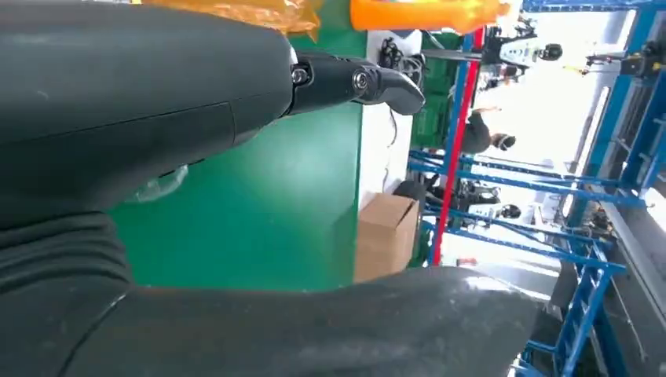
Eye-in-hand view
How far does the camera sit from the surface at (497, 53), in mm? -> 3635 mm
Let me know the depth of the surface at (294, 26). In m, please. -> 0.459 m
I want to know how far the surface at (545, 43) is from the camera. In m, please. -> 3.528 m
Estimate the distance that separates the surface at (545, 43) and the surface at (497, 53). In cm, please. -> 47.8 cm
